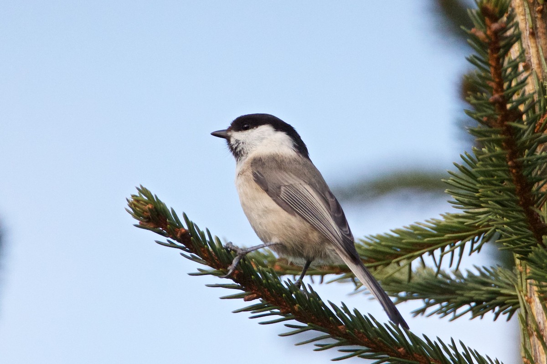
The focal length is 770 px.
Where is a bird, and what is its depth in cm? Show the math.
Pixel: (291, 202)
Endpoints: (232, 122), (406, 328)
Apparent size = sqrt((406 - 232)**2 + (328 - 122)**2) = 270 px
Physical size ~ 11.3 cm
Depth = focal length * physical size / apparent size = 770 * 11.3 / 270 = 32.2 cm
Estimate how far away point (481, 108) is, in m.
0.19
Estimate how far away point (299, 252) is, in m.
0.31
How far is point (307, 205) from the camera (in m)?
0.32
